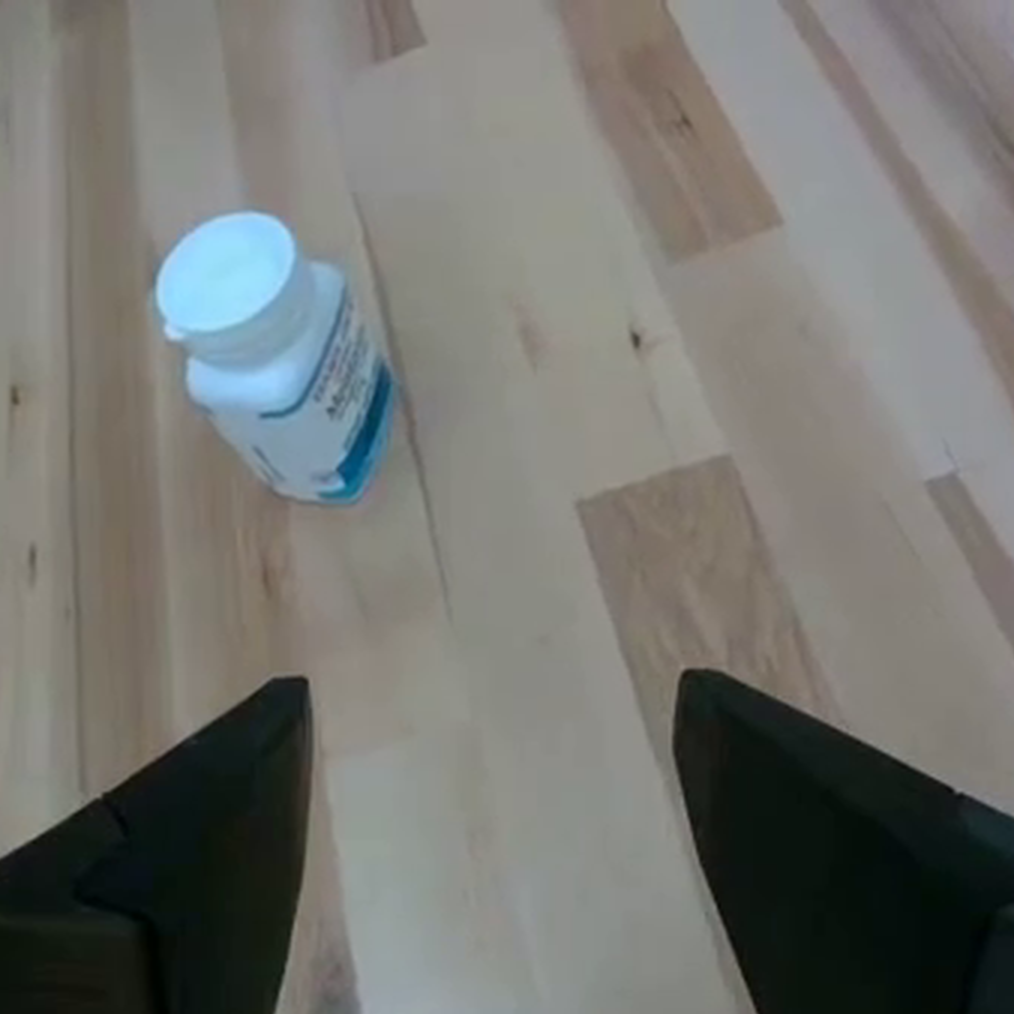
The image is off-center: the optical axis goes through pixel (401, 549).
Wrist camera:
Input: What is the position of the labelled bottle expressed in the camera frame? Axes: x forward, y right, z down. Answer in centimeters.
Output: (25.8, -3.0, -4.6)
